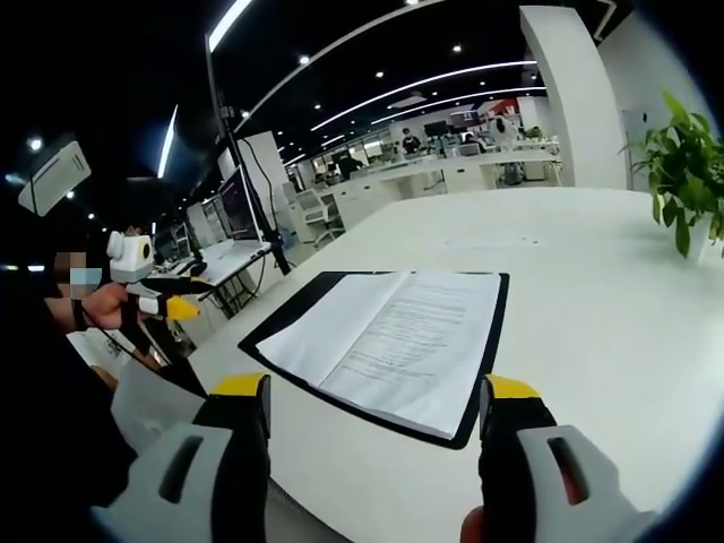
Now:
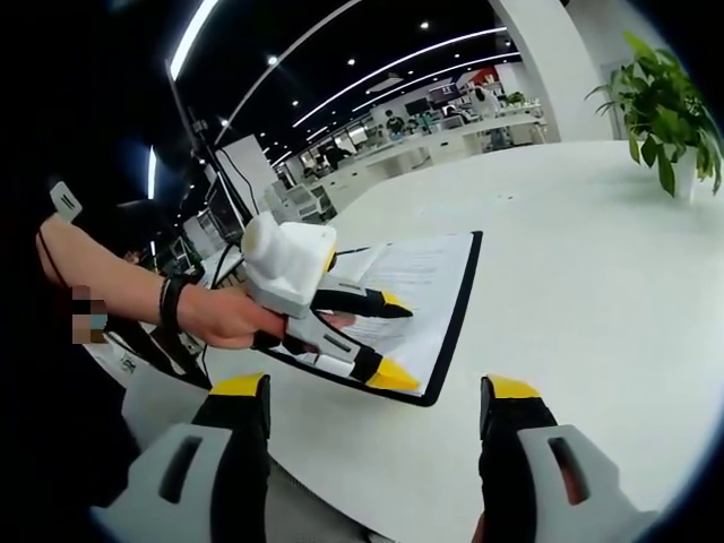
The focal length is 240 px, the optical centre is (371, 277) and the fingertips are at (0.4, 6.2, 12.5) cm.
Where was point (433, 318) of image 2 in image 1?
[464, 359]
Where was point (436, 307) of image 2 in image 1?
[466, 348]
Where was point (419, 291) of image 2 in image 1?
[449, 329]
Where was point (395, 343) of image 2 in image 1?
[423, 380]
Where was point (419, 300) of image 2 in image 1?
[449, 339]
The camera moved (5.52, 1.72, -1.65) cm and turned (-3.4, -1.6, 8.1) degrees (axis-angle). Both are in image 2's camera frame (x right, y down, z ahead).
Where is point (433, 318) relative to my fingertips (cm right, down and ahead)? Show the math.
In image 1: (464, 359)
Lens distortion: too large to triangulate
Estimated depth ≈ 27.9 cm
Right of the camera ≈ 7.5 cm
Down from the camera ≈ 5.0 cm
From the fingertips = (right, down, depth) − fingertips = (7.5, 5.0, 27.9) − (0.4, 6.2, 12.5) = (7.1, -1.2, 15.4) cm
Between the fingers? no
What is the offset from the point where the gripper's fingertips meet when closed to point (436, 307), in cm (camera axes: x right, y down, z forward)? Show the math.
In image 1: (466, 348)
Lens distortion: too large to triangulate
Estimated depth ≈ 29.3 cm
Right of the camera ≈ 8.2 cm
Down from the camera ≈ 3.8 cm
From the fingertips = (right, down, depth) − fingertips = (8.2, 3.8, 29.3) − (0.4, 6.2, 12.5) = (7.8, -2.4, 16.8) cm
Between the fingers? no
